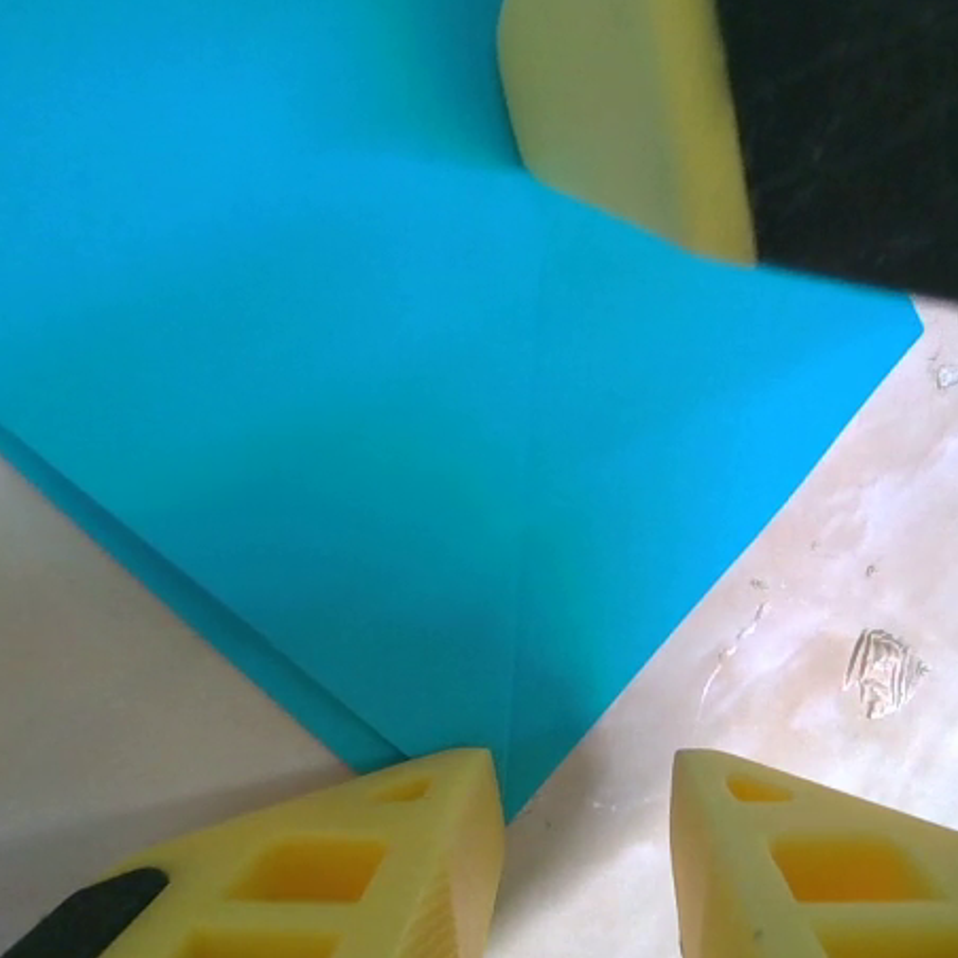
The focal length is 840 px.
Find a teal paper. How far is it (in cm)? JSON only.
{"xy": [431, 433], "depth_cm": 8.5}
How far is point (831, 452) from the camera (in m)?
0.116
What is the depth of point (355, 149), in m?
0.078
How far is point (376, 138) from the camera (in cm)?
7.9
